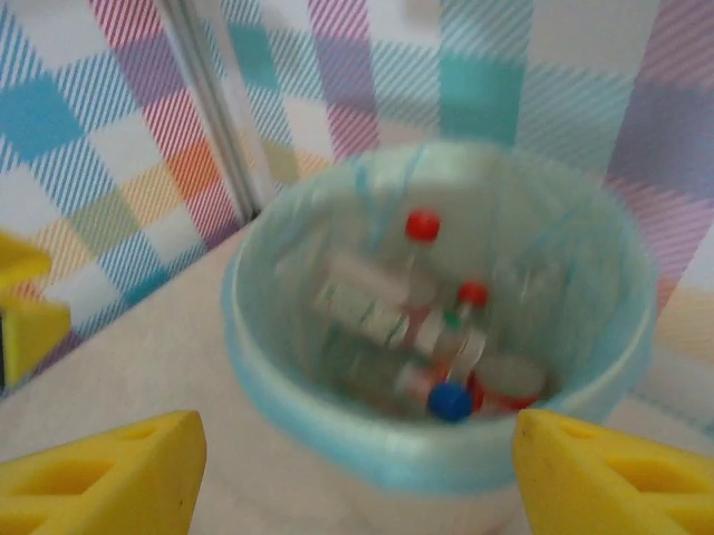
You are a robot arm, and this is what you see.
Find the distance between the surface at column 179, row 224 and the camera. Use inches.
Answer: 31.3
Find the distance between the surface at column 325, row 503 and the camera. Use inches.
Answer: 18.2
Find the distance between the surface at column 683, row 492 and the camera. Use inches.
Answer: 2.5
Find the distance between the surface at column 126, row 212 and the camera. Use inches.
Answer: 27.9
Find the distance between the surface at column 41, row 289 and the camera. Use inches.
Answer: 25.7
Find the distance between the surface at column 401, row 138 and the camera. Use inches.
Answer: 20.8
